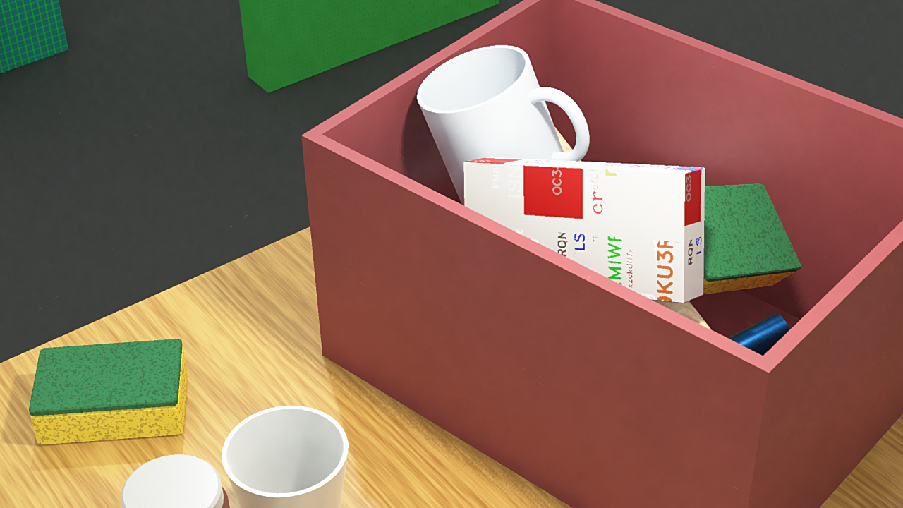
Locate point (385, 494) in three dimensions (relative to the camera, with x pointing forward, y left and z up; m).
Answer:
(1.131, 0.049, -0.180)

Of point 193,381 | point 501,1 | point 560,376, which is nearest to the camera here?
point 560,376

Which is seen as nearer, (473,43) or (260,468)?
(260,468)

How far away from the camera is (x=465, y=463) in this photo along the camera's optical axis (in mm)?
1154

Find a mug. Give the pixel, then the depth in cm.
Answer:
(498, 118), 112.2 cm

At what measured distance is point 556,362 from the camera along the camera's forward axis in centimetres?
104.3

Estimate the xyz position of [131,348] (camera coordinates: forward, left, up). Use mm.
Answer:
(1207, 256, -75)

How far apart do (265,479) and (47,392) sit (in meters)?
0.20

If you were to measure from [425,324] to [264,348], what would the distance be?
7.52 inches

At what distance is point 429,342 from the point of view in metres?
1.14

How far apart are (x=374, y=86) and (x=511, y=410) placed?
6.707ft

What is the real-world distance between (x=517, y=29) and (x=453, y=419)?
333 millimetres

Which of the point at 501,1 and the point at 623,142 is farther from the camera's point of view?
the point at 501,1

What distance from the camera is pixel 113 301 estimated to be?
2570 millimetres

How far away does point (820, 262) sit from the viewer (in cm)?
122.7

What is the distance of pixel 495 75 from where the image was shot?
1.20m

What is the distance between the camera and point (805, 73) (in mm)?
3100

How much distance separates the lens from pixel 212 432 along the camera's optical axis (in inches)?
46.63
